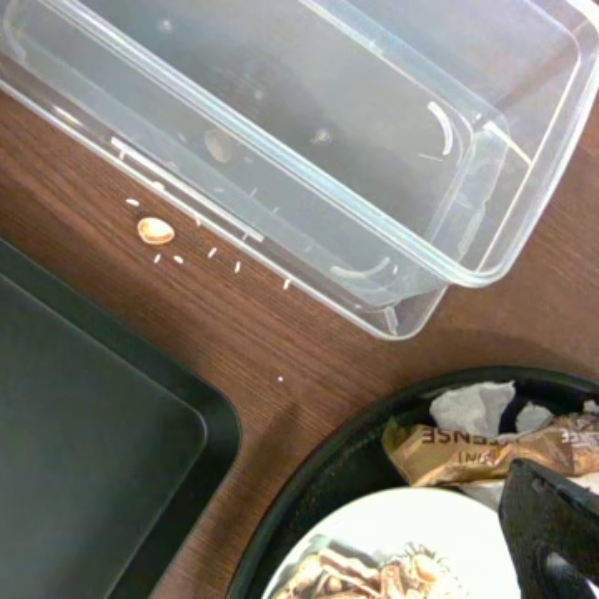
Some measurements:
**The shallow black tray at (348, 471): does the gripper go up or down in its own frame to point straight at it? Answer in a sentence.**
Go down.

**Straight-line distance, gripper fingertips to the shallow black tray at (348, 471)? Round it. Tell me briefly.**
Roughly 9 inches.

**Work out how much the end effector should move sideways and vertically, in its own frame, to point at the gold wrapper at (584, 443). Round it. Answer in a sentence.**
It's 7 inches to the right and 5 inches down.

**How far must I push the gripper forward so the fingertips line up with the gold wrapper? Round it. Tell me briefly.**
6 inches more.

